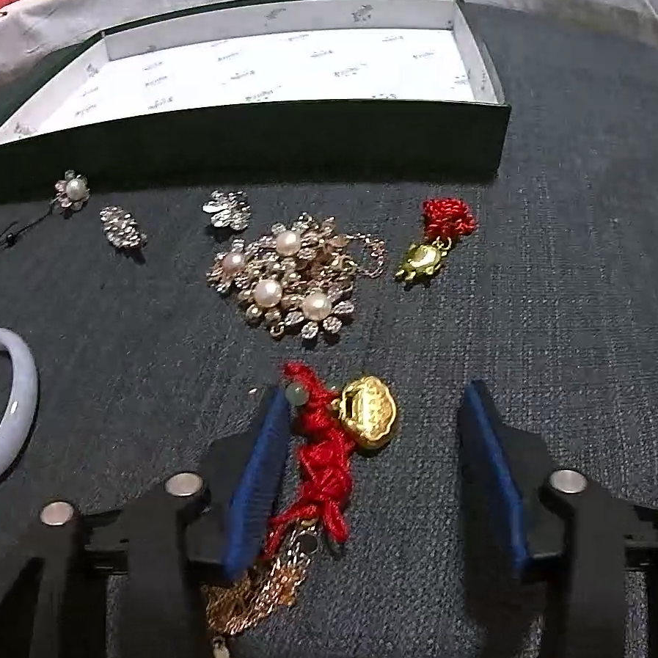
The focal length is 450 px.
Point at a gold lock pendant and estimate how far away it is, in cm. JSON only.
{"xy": [367, 414], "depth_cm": 11.9}
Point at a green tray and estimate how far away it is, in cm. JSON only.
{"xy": [239, 154], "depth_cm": 19.3}
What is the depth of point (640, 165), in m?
0.21
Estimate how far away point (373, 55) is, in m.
0.29
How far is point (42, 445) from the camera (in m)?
0.12
